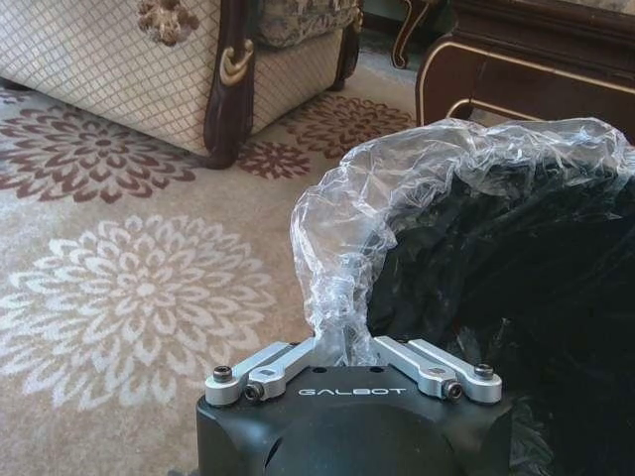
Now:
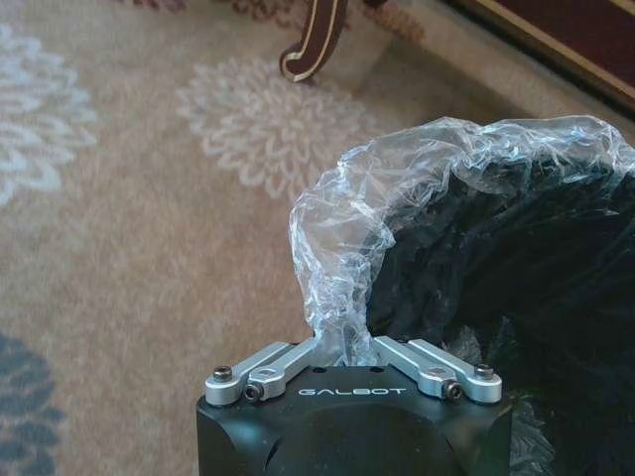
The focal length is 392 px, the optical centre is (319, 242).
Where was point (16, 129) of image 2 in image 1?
[221, 300]
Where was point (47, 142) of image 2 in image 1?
[243, 307]
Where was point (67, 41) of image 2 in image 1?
[238, 220]
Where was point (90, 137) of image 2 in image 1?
[270, 297]
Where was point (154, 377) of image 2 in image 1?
out of view
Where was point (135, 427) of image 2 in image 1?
out of view
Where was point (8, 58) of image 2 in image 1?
[205, 243]
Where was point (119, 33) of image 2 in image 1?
[270, 204]
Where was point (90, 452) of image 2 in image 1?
out of view
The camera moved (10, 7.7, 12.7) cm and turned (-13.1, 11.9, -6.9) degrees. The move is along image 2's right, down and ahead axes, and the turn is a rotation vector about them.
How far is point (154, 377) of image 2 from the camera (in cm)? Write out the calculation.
In image 1: out of view, so can't triangulate
Depth by eye ~ 43.6 cm
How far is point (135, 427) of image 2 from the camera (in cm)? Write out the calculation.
In image 1: out of view, so can't triangulate
Depth by eye ~ 40.1 cm
